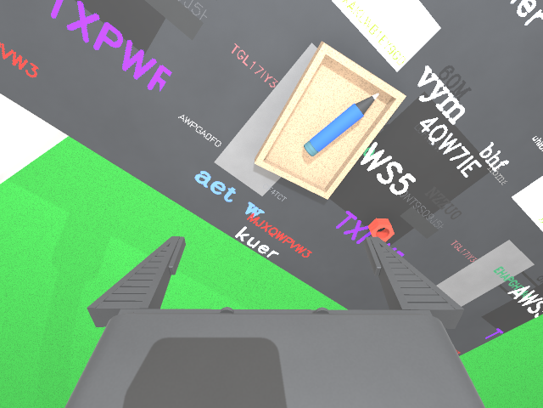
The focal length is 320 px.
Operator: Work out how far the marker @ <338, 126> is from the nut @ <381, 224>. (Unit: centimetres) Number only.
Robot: 14.1
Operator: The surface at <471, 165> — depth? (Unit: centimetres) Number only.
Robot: 35.9
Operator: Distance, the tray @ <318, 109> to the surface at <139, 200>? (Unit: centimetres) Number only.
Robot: 99.5
